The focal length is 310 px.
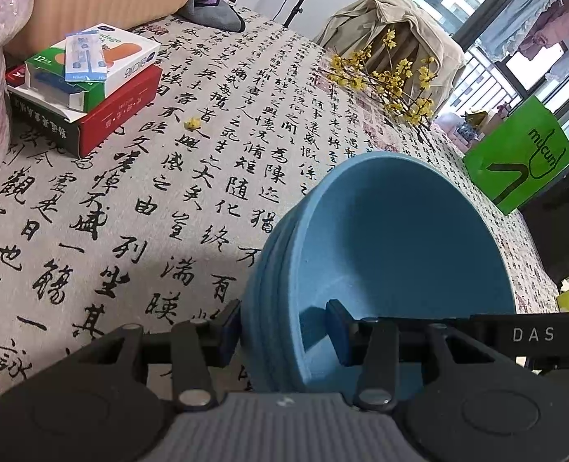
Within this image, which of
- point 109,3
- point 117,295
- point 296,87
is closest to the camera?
point 117,295

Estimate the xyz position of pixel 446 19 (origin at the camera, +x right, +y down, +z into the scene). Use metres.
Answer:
(1.186, -1.553, 1.632)

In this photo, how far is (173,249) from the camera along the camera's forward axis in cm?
20.3

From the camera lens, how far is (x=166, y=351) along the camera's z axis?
8.8cm

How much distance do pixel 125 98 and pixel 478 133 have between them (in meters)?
4.457

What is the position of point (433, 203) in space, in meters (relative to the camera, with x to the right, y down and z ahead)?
(0.089, -0.017, 0.169)

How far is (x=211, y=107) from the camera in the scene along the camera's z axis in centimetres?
30.8

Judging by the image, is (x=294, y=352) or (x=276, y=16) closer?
(x=294, y=352)

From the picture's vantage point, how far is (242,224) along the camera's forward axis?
24.4cm

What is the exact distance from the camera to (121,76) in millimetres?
198

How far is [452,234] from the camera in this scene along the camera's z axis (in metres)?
0.172

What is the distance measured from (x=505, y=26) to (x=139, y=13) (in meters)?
2.985

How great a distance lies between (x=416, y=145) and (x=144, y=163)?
518mm

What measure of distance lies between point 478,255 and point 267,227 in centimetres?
16.4

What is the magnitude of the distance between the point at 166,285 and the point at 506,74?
468.2cm

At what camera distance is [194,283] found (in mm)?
196

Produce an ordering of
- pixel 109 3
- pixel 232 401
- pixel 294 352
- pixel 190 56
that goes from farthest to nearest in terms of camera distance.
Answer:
pixel 190 56 → pixel 109 3 → pixel 294 352 → pixel 232 401

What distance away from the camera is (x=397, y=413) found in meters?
0.054

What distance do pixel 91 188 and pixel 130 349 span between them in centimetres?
16.4

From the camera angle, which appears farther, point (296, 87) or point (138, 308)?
point (296, 87)

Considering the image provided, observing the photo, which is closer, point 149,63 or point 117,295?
point 117,295

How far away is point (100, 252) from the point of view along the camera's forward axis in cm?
17.4

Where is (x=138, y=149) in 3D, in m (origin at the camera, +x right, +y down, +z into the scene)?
(-0.121, -0.068, 0.229)
